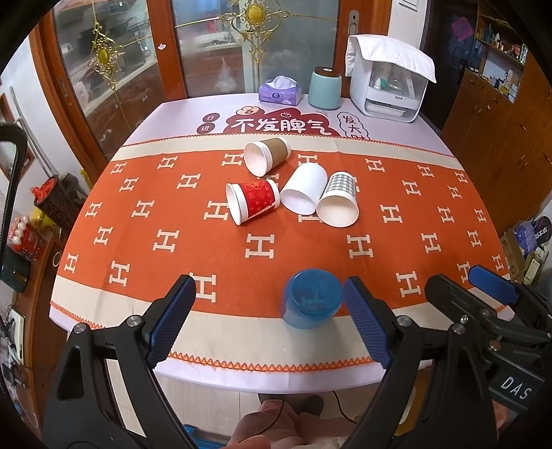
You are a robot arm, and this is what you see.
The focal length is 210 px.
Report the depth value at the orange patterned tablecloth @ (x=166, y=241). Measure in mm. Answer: Roughly 359 millimeters.
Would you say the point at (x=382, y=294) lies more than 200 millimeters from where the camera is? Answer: Yes
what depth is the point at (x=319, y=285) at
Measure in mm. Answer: The depth is 215 millimeters.
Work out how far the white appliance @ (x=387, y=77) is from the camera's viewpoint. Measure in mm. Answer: Roughly 516 millimeters.
